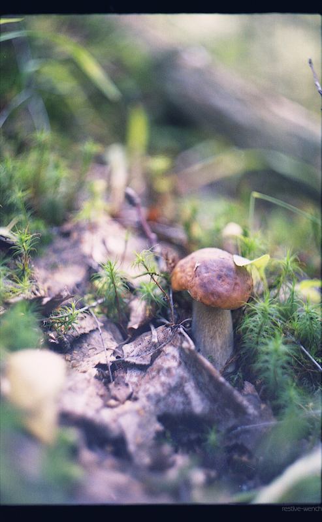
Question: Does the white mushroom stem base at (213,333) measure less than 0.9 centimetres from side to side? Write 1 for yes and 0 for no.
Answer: 0

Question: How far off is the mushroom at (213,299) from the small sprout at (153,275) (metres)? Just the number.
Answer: 0.044

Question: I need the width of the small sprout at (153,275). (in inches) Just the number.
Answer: 0.5

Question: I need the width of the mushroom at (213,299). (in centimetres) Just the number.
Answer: 4.4

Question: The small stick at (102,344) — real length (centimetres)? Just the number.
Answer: 4.5

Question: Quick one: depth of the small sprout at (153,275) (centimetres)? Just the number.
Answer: 21.5

